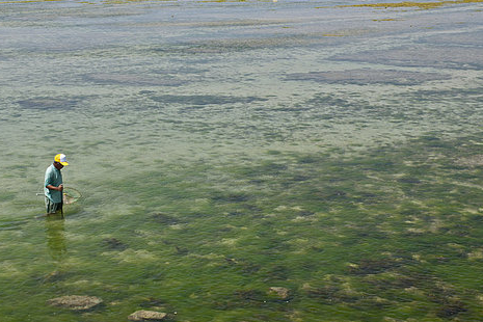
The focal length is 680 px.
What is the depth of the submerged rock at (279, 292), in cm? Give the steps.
Endpoints: (268, 290), (288, 294)
Actual size ≈ 33.5 cm
Size in pixels = √((288 - 268)² + (294 - 290)²) = 20 px
Distance = focal length × actual size / size in pixels = 680 × 33.5 / 20 = 1139.0 cm
